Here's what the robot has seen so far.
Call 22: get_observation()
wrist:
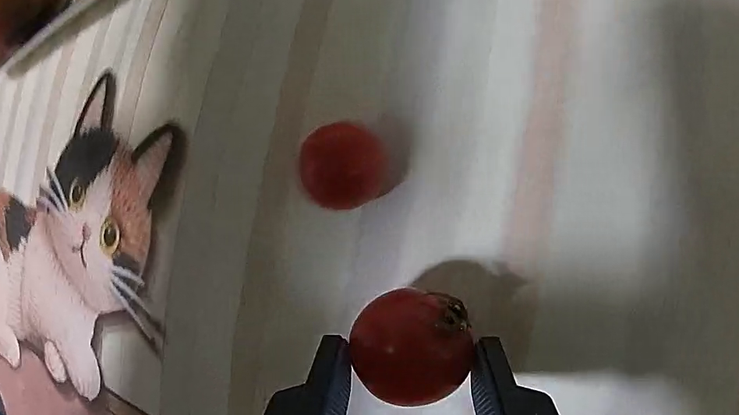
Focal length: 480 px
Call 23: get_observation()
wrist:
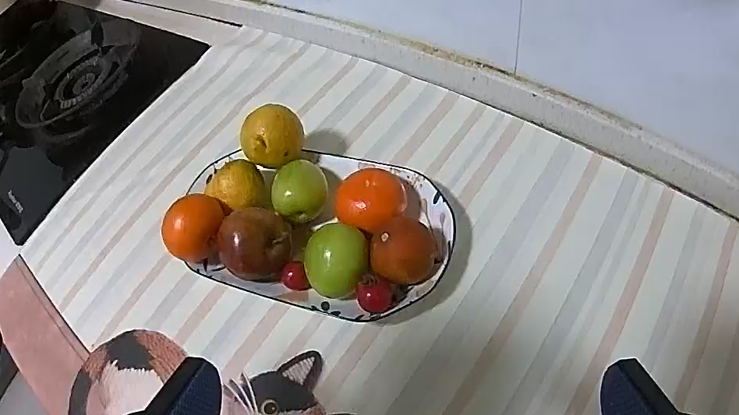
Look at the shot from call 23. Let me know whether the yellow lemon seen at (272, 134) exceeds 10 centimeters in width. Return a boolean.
false
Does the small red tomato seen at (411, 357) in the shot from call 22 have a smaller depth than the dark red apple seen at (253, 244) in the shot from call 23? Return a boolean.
true
